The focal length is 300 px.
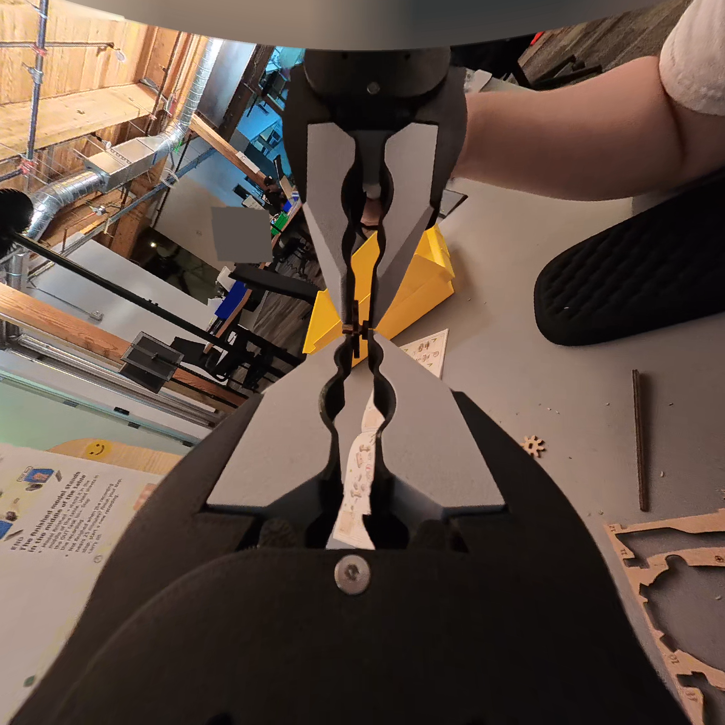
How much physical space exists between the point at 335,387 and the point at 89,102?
233.50 inches

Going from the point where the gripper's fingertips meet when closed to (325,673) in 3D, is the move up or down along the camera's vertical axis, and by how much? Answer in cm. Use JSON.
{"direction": "down", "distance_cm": 5.6}

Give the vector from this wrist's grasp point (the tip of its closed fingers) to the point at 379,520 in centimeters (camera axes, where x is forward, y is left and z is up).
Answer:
(19.6, -2.0, -19.6)

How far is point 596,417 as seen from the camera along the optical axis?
252 millimetres

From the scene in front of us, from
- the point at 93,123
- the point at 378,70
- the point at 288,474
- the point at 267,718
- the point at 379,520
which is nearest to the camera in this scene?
the point at 267,718

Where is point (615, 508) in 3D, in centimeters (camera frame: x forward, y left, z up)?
(21.4, -17.8, -10.3)

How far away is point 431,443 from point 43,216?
4.720 metres

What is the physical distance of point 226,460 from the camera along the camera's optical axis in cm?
7.4

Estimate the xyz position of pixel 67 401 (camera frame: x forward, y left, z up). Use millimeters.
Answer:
(3284, 3191, -422)

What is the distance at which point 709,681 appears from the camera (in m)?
0.151

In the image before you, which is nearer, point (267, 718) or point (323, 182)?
point (267, 718)

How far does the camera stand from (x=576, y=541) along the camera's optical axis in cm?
5.8

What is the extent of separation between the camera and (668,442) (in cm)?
21.1

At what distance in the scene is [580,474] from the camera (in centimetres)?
24.0

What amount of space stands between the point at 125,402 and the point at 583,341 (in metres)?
4.430

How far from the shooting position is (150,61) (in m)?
4.551

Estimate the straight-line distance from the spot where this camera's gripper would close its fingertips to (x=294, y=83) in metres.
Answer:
0.132

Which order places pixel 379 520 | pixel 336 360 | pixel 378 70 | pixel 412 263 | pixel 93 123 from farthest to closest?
pixel 93 123 > pixel 412 263 > pixel 379 520 > pixel 378 70 > pixel 336 360

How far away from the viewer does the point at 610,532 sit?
0.668ft

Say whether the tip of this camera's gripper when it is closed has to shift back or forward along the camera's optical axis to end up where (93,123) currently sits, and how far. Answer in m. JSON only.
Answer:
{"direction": "forward", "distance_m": 3.492}

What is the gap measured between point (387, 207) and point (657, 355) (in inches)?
9.82

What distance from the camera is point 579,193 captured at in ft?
0.896

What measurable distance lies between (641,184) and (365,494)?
1.413 ft

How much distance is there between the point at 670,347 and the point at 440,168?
23.7 centimetres

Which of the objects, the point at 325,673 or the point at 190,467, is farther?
the point at 190,467

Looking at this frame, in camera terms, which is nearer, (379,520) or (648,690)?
(648,690)

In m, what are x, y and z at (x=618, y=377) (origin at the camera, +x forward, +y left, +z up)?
(0.254, -0.214, -0.012)
